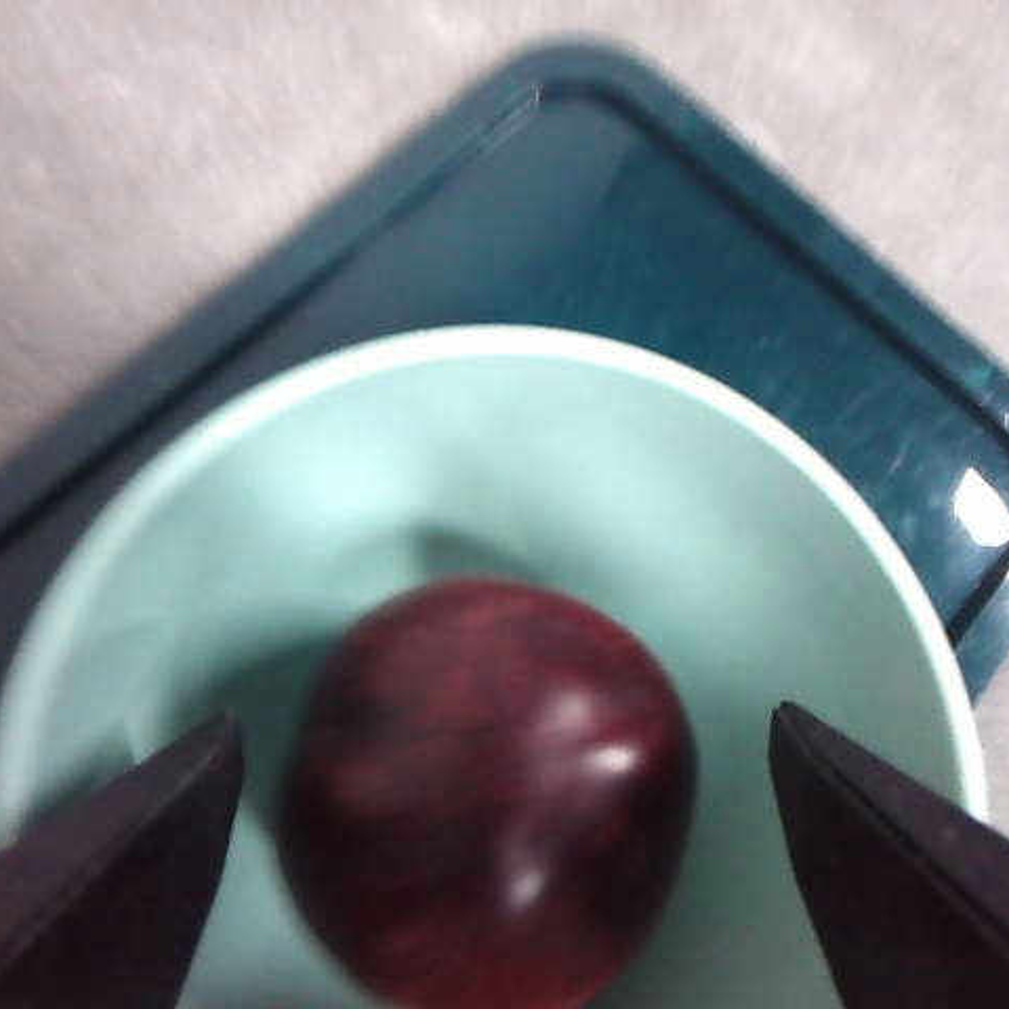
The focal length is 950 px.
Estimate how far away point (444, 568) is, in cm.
18.2
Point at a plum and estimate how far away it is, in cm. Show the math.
Pixel: (484, 791)
Endpoints: (296, 741), (677, 862)
Span in pixels = sqrt((677 - 296)**2 + (862 - 741)**2) = 400 px
Real span ~ 5.2 cm
Depth = focal length * real span / span in pixels = 950 * 5.2 / 400 = 12.3 cm
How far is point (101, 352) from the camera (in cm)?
18.6
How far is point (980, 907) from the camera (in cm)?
7.7
